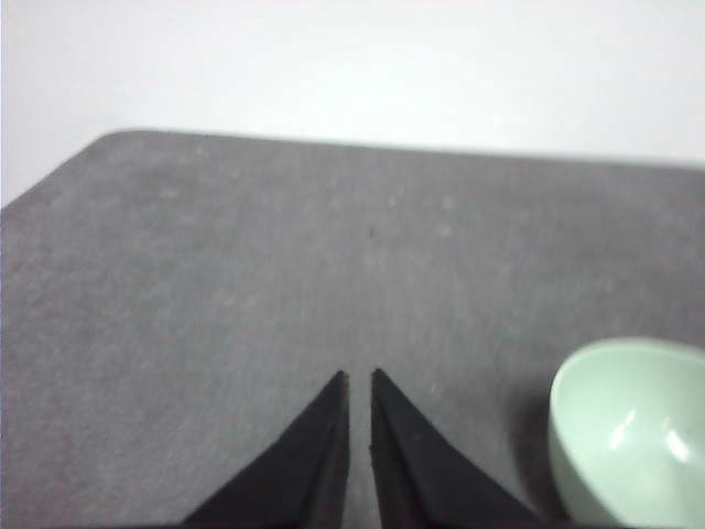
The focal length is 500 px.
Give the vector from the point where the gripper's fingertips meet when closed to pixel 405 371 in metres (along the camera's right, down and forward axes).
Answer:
(0.028, 0.039, 0.198)

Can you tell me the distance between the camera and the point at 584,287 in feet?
1.43

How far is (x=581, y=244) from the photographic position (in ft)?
1.68

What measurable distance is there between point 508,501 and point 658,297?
0.43 m

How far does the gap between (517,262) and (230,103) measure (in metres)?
0.44

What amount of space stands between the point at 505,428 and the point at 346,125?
1.679 feet

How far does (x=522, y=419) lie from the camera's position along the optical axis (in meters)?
0.30

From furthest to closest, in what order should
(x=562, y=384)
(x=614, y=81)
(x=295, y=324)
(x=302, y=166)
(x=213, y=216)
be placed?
(x=614, y=81), (x=302, y=166), (x=213, y=216), (x=295, y=324), (x=562, y=384)

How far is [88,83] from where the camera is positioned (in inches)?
25.64

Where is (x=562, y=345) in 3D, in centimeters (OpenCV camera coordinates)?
(14.5, 5.8, 36.2)

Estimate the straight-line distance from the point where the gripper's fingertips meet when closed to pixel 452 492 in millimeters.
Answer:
52

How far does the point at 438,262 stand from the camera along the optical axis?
44.9cm

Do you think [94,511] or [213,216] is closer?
[94,511]

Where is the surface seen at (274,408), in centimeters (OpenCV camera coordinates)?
(-4.9, 8.1, 28.5)

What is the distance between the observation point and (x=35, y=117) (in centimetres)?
66.7

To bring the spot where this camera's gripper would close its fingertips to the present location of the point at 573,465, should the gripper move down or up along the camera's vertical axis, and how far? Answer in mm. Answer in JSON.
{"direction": "down", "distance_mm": 53}

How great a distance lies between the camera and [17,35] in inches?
24.29

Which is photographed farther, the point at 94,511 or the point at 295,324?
the point at 295,324

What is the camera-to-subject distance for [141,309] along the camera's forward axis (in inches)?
13.84

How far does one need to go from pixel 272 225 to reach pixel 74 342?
21.1 centimetres

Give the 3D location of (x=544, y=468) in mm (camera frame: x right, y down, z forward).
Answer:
(99, 109, 270)

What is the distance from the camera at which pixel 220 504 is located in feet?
0.23

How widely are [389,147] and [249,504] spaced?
2.243ft

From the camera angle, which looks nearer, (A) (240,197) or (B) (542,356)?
(B) (542,356)

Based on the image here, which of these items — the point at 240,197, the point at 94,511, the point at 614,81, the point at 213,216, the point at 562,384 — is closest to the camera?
the point at 94,511

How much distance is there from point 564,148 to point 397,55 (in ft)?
0.93

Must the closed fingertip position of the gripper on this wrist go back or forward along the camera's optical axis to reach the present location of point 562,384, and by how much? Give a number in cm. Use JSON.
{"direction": "forward", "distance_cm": 12.8}
